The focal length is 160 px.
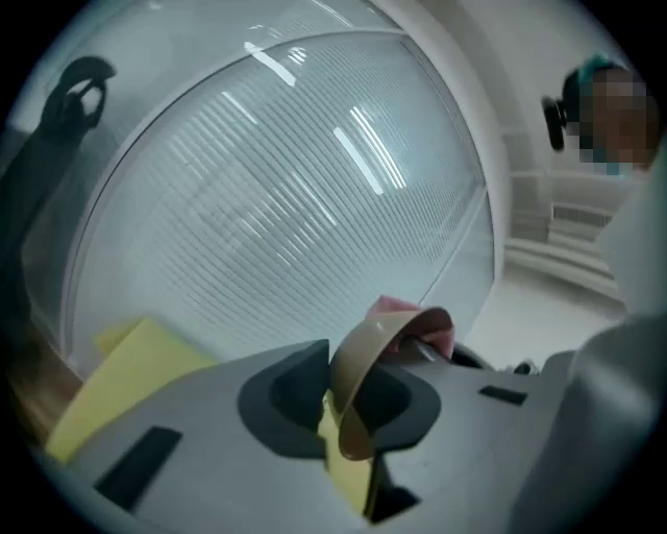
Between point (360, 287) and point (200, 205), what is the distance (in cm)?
50.5

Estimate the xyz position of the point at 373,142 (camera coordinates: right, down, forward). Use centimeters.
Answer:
(12.3, -38.7, 40.8)

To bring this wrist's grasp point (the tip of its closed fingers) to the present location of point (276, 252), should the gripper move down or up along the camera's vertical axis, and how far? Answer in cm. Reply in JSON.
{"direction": "up", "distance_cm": 8.7}

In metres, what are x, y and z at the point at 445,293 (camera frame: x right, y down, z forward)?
(0.611, 0.151, 0.752)

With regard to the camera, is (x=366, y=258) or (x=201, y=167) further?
(x=366, y=258)

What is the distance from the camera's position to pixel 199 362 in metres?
0.298

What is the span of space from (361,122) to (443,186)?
0.473 metres

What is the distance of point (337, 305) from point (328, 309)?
3.0cm

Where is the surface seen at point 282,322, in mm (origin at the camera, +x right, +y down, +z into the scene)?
(-153, 169, 441)

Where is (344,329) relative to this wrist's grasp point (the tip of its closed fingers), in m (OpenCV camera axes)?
(0.028, 0.170, 0.425)

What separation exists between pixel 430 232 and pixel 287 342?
2.305ft

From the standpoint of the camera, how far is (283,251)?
39.4cm

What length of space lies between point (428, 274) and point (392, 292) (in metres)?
0.233

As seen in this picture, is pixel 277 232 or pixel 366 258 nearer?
pixel 277 232

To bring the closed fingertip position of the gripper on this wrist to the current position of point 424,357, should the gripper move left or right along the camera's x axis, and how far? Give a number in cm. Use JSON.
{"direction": "right", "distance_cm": 6.0}

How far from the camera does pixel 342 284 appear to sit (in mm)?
488

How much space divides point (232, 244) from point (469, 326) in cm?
177.3

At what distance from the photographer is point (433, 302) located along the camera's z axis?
0.713 m

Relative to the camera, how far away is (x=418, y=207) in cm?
54.5

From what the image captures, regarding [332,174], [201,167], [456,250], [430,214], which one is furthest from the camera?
[456,250]

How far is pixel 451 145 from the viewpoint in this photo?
569 mm

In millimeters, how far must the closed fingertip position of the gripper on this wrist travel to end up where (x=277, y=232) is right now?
335

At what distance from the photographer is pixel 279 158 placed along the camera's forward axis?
0.326 metres

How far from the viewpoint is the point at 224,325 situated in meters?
0.373

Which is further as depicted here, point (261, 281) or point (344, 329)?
point (344, 329)

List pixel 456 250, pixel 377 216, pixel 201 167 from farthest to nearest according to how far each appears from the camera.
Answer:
1. pixel 456 250
2. pixel 377 216
3. pixel 201 167

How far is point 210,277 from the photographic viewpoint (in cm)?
33.6
